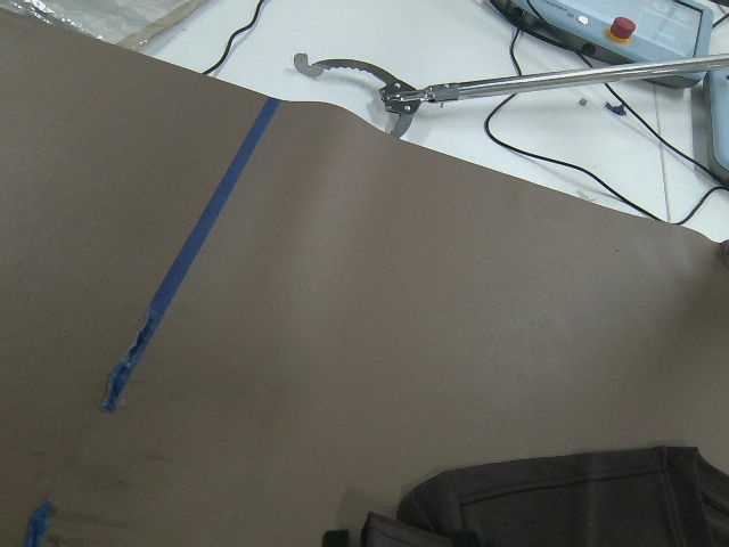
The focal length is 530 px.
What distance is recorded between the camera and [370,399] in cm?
29.4

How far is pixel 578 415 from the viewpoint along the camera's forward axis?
31.2 cm

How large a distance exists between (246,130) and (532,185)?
219mm

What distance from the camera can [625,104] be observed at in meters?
0.660

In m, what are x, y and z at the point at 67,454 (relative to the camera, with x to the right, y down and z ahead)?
(-0.141, 0.084, 0.250)

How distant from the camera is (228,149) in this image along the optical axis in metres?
0.370

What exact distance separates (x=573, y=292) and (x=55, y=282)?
32.1 cm

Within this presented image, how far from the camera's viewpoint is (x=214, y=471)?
0.850ft

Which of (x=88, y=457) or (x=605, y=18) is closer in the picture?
(x=88, y=457)

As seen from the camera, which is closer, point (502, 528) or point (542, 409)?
point (502, 528)

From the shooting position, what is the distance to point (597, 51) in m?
0.698

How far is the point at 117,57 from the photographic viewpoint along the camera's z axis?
399 mm

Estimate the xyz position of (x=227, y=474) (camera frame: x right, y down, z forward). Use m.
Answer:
(-0.067, 0.097, 0.259)

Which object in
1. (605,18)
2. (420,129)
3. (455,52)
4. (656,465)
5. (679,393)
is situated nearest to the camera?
(656,465)

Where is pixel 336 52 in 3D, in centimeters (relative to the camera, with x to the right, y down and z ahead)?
(-3.4, -26.3, 62.3)

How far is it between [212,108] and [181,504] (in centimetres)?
27.1

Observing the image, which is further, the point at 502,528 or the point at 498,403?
the point at 498,403

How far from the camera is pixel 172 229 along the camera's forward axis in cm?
32.7

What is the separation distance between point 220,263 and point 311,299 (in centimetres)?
5.9

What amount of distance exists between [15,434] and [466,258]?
10.76 inches

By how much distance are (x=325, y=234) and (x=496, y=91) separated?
344 millimetres

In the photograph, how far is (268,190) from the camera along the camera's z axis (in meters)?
0.357

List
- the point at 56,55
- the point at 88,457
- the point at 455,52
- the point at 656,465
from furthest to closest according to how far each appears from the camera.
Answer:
the point at 455,52
the point at 56,55
the point at 656,465
the point at 88,457
